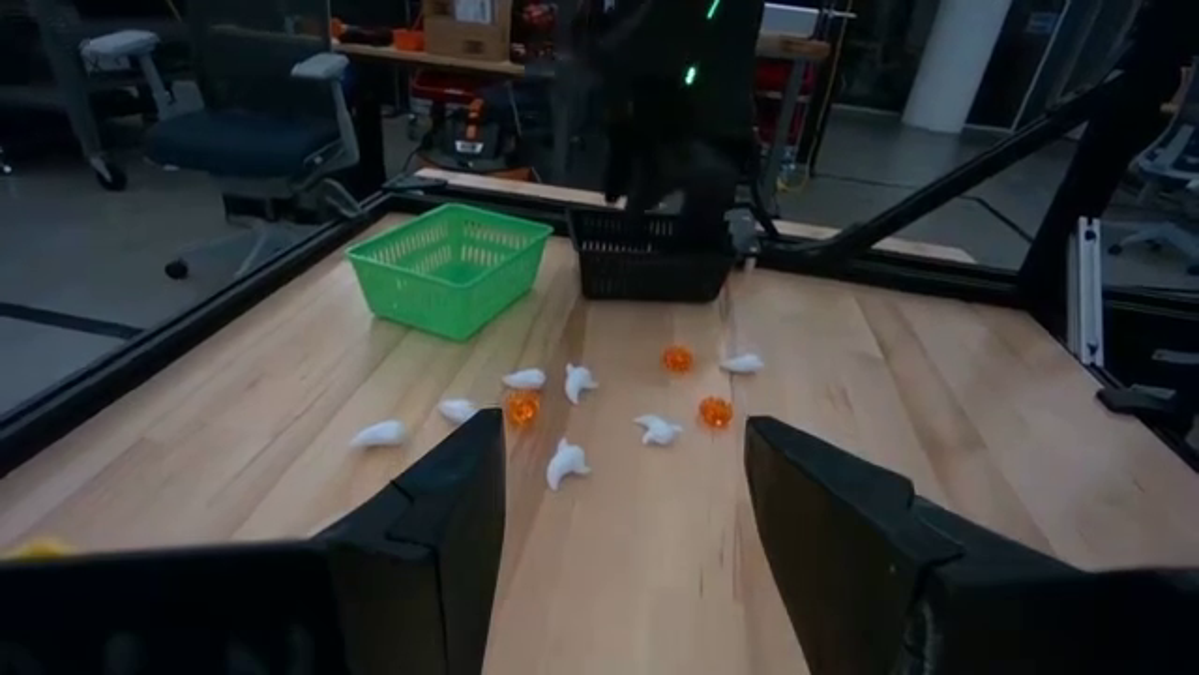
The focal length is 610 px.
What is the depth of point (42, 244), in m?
2.277
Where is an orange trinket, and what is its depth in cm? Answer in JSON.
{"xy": [714, 405], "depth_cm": 43.3}
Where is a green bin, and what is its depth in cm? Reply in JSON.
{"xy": [426, 280], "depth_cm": 44.6}
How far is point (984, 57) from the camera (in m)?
4.721
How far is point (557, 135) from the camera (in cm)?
289.3
